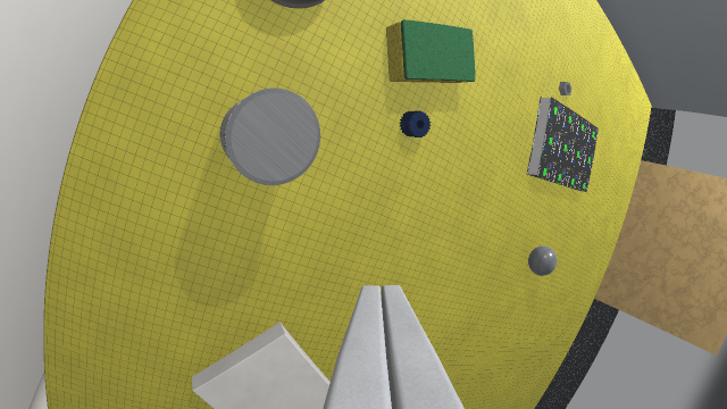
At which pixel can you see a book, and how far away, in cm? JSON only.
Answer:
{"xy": [562, 145], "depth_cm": 54.2}

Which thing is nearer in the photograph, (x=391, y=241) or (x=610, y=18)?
(x=391, y=241)

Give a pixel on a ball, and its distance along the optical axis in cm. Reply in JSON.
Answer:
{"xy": [542, 260], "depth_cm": 55.6}

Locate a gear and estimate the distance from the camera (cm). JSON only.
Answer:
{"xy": [415, 124], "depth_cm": 39.8}

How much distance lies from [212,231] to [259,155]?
0.15 m

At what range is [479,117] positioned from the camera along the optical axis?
469 millimetres

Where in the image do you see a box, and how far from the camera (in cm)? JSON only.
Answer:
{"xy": [264, 376], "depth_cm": 37.6}

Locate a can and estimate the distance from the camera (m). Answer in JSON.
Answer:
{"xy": [270, 136], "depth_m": 0.243}

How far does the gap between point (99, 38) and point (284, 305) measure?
61.8 centimetres

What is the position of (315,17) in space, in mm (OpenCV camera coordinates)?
(-53, -205, 337)

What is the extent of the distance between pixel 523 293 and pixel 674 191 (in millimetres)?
1081

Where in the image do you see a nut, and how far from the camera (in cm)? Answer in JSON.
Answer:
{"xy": [565, 88], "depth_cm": 53.2}

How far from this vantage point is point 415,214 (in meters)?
0.45

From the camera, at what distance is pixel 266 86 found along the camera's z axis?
0.33 metres

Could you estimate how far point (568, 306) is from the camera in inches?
29.41

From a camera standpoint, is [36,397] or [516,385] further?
[516,385]

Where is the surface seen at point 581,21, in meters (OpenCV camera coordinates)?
(0.456, -0.384, 0.547)

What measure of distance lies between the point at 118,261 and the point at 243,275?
14.5 centimetres

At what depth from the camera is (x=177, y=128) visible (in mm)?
304

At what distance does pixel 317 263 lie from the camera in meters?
0.41

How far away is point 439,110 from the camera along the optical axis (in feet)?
1.43

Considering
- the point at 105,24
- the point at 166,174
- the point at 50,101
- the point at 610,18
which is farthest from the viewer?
the point at 610,18

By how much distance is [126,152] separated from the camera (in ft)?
0.93
